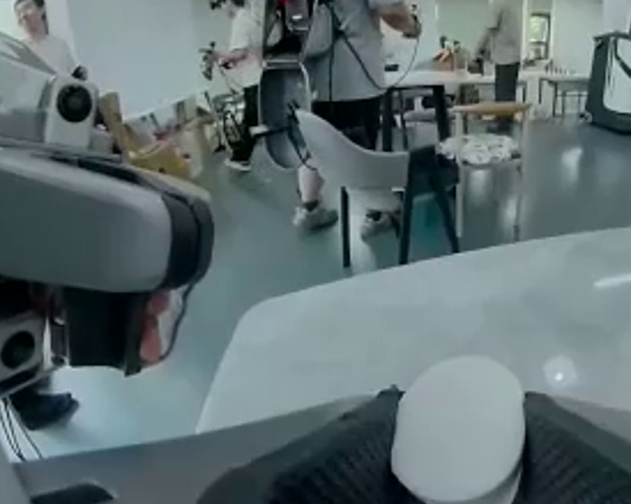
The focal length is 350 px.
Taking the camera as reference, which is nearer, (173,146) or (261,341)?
(261,341)

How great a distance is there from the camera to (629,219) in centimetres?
142.9

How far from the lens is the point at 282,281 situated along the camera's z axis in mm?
1744

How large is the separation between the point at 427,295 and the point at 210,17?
5465 millimetres

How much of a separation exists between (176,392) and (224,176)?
7.418 ft

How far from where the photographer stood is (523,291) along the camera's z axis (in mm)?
321

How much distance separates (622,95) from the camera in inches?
90.95

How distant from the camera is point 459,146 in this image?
1555 millimetres

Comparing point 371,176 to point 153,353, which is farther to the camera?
point 371,176

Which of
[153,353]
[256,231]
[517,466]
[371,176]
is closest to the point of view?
[517,466]

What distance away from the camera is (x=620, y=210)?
1.52 m

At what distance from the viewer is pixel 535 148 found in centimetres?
254.3

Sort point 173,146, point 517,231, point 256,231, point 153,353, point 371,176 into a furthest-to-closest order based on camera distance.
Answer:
point 173,146 → point 256,231 → point 517,231 → point 371,176 → point 153,353

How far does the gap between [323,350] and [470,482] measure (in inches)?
10.19

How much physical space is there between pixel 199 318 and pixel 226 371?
1.42 meters

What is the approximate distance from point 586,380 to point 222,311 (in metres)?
1.60

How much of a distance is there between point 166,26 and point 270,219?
3.01 metres

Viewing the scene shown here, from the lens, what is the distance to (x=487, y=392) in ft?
0.31

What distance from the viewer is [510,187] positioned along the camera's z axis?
2017 mm

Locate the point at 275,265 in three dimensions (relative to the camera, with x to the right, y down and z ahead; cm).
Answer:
(-20.7, 7.1, 187.8)

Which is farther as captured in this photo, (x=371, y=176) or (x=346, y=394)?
(x=371, y=176)

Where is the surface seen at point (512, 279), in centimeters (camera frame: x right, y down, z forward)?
(21.3, 3.5, 34.0)

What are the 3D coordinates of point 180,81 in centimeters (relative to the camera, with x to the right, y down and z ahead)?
(-160.2, -181.7, 383.5)
